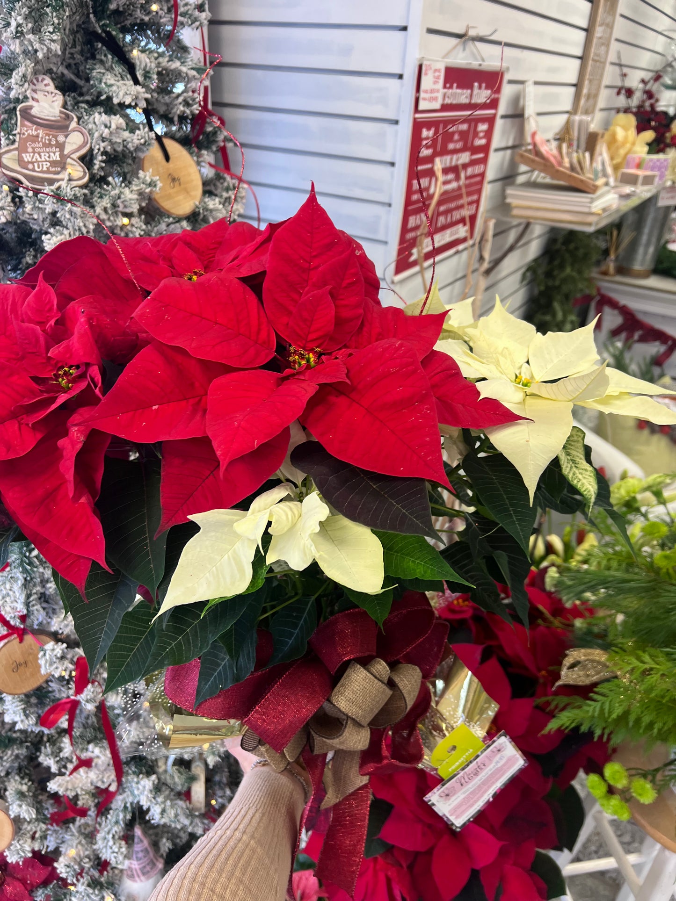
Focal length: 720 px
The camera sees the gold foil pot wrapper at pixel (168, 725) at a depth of 69.8 centimeters.
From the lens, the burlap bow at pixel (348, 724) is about 61.0 centimeters away.
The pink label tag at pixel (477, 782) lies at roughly 70.3 centimeters from the camera.
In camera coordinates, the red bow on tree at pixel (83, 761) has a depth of 109.1 centimeters.
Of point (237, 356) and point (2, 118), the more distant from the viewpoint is point (2, 118).
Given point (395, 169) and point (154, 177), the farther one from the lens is point (395, 169).
